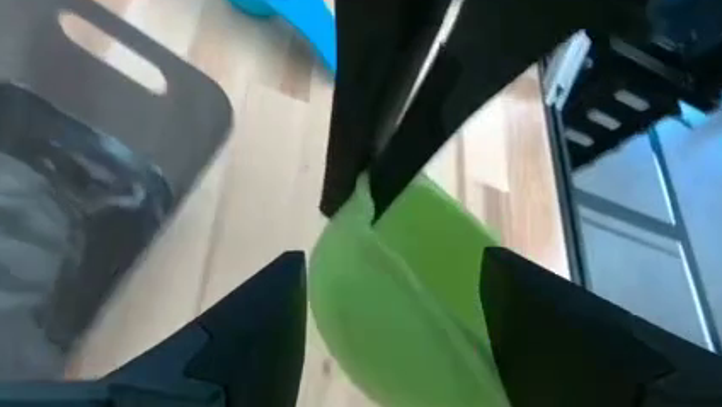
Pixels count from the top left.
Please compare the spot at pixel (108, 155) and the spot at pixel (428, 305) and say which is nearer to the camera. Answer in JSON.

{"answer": "spot at pixel (428, 305)"}

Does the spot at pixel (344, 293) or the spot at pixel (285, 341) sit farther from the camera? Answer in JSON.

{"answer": "spot at pixel (344, 293)"}

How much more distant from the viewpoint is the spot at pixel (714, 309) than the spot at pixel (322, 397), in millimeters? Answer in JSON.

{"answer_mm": 1782}

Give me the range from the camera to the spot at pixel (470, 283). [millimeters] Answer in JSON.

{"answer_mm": 130}

